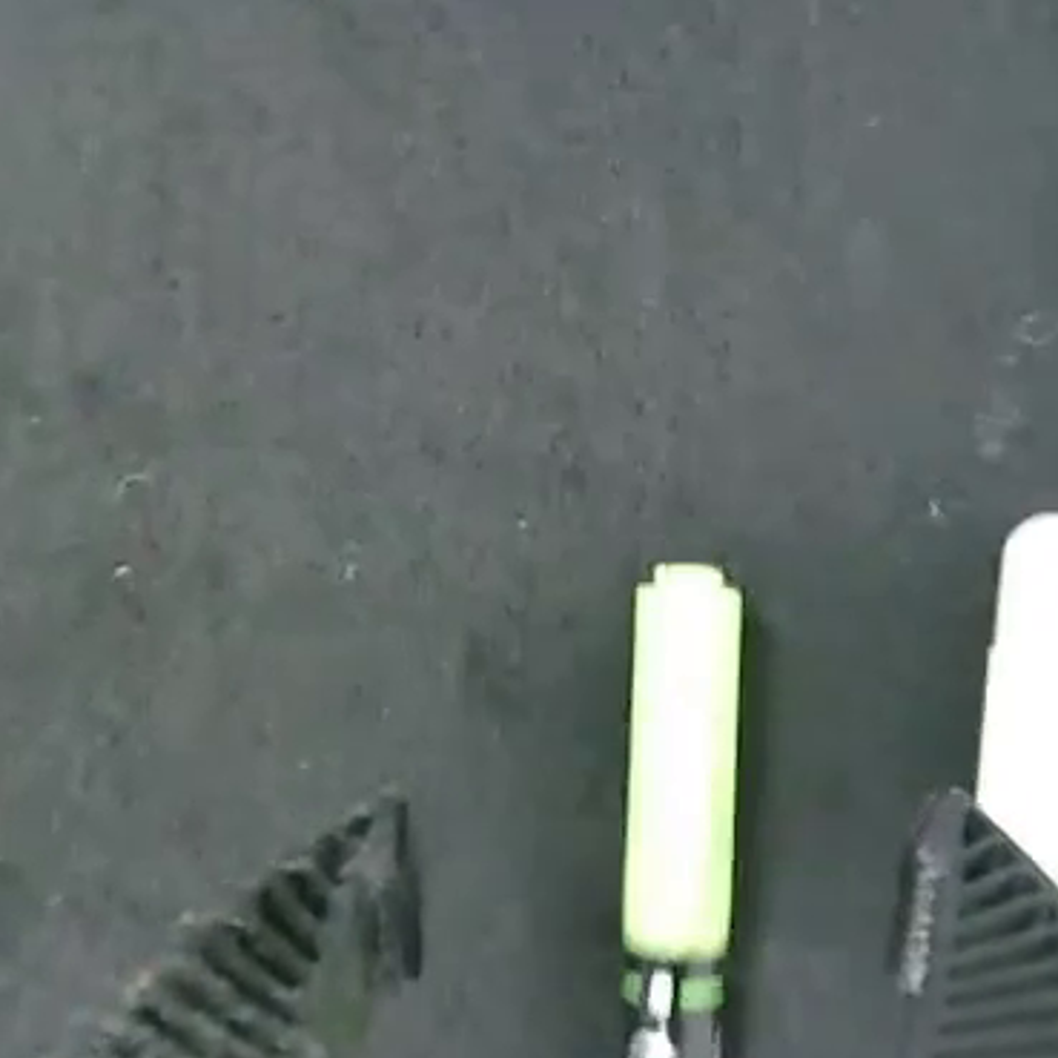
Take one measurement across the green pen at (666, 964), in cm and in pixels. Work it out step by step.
Actual span ≈ 1.0 cm
Edge pixels: (629, 963), (720, 966)
Span in pixels = sqrt((720 - 629)^2 + (966 - 963)^2) = 91 px
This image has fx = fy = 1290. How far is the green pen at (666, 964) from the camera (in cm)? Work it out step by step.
Depth = focal length * actual span / span in pixels = 1290 * 1.0 / 91 = 14.2 cm
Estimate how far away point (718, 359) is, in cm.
14.8
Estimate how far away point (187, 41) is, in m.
0.148
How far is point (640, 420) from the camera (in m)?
0.148
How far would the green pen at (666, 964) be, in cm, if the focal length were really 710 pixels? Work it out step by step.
Depth = focal length * actual span / span in pixels = 710 * 1.0 / 91 = 7.8 cm
